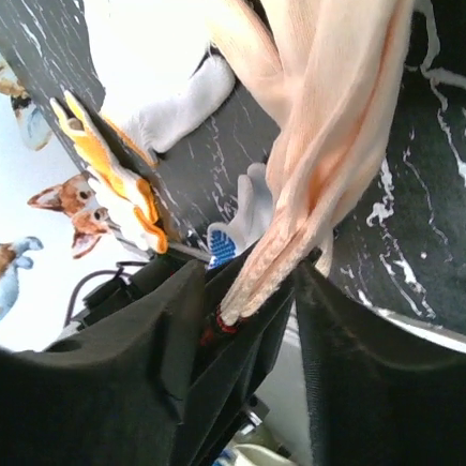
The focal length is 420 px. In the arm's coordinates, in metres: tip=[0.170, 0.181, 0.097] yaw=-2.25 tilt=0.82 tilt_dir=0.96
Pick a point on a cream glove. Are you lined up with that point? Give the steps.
Cream glove: pixel (324, 75)
Where the gripper would land if it went straight down: (250, 267)
Error right in the image ≈ -0.011 m (measured in the arm's xy plane; from this camera angle, the point appears right of the landing spot)
Error up in the image ≈ 0.054 m
Image right, in the arm's axes = (cos(yaw), sin(yaw)) = (cos(-2.25), sin(-2.25)) = (-0.628, -0.778)
Image up, in the arm's axes = (-sin(yaw), cos(yaw)) = (0.778, -0.628)
Move = error right * image right + error up * image up = -0.011 * (-0.628, -0.778) + 0.054 * (0.778, -0.628) = (0.049, -0.025) m
New position = tip + move = (0.170, 0.181) + (0.049, -0.025) = (0.219, 0.156) m
Length of the move = sqrt(0.049^2 + (-0.025)^2) = 0.055 m
Lined up (within 0.02 m)? 0.055 >= 0.02, so no
